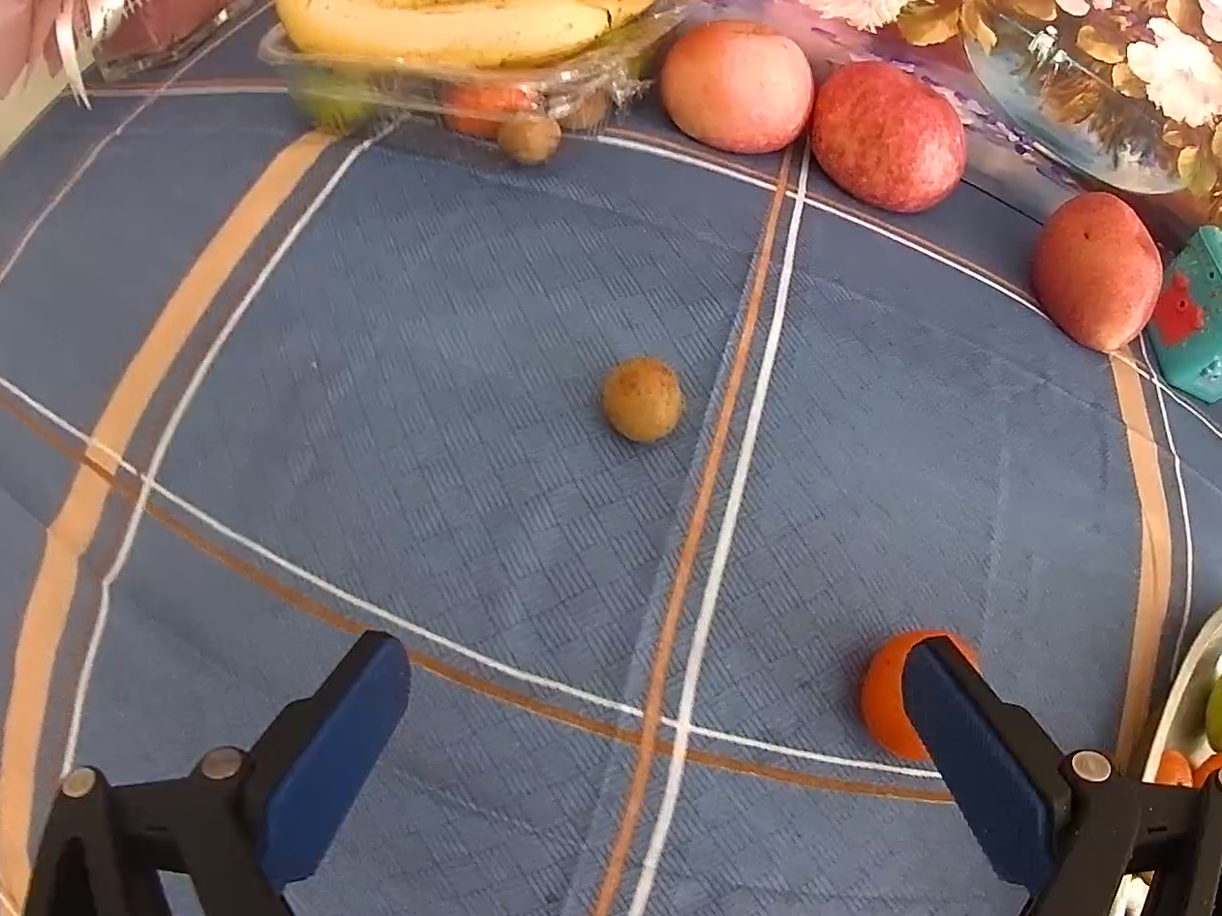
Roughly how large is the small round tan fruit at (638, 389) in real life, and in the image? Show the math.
Actual size ~ 2.6 cm
Opposite edges: (629, 360), (654, 441)
Apparent size = sqrt((654 - 629)**2 + (441 - 360)**2) = 85 px
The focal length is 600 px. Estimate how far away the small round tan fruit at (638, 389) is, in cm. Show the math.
Depth = focal length * actual size / apparent size = 600 * 2.6 / 85 = 18.4 cm
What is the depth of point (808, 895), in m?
0.140
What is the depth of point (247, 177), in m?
0.213
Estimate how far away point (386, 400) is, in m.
0.181
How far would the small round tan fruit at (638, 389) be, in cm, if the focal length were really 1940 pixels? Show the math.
Depth = focal length * actual size / apparent size = 1940 * 2.6 / 85 = 59.3 cm
